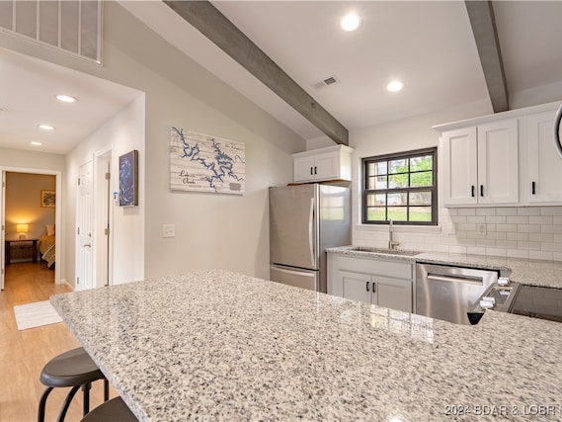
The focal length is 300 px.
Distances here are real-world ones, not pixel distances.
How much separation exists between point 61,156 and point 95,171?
224cm

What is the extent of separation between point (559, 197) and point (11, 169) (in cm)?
706

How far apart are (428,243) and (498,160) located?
1.07 meters

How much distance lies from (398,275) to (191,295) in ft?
7.53

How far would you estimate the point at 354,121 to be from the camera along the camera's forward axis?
374 centimetres

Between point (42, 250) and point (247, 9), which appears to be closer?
point (247, 9)

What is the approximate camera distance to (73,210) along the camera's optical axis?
4.79 meters

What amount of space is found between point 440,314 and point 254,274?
1.95 m

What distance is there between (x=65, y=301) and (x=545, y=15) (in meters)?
3.25

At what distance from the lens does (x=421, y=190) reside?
3455 millimetres

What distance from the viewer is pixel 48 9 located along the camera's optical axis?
2.16 meters

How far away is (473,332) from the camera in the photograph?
2.69 ft

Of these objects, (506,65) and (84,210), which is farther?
(84,210)

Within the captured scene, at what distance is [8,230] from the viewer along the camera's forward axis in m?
7.09

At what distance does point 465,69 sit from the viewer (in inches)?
104

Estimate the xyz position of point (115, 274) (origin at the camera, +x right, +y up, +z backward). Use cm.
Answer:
(-181, -69, -317)

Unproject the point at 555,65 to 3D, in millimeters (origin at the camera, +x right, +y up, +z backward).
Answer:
(2191, 1162, -2474)

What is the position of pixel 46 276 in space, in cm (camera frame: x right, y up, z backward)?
(-472, -131, -581)

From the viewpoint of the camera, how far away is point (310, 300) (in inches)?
43.6

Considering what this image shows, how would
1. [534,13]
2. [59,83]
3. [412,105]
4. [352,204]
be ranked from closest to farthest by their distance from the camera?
[534,13], [59,83], [412,105], [352,204]

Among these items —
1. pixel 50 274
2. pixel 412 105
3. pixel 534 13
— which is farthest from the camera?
pixel 50 274

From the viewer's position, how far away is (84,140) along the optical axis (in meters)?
4.26

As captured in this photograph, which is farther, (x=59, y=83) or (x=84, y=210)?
(x=84, y=210)
